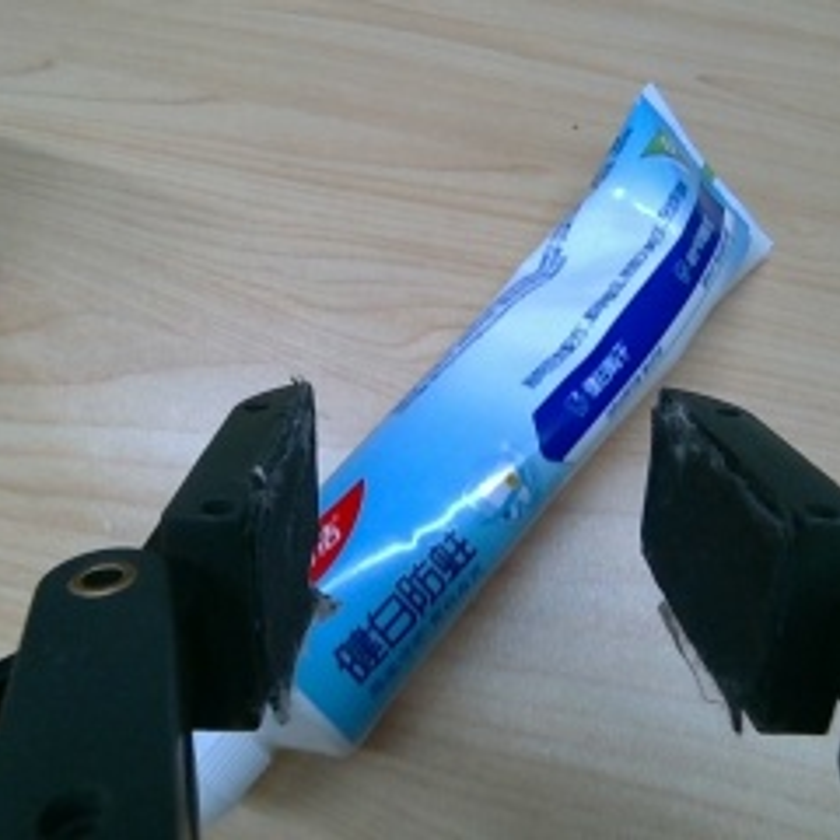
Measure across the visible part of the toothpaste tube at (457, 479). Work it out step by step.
Real size ≈ 3.8 cm
Endpoints: (385, 418), (522, 533)
Apparent size = √((522 - 385)² + (533 - 418)²) = 179 px
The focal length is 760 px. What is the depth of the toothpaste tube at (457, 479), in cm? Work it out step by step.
Distance = focal length × real size / apparent size = 760 × 3.8 / 179 = 16.1 cm
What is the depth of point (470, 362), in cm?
16.6
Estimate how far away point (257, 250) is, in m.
0.22
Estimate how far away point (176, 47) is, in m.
0.27
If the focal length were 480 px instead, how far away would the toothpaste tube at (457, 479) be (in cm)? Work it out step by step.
Distance = focal length × real size / apparent size = 480 × 3.8 / 179 = 10.2 cm
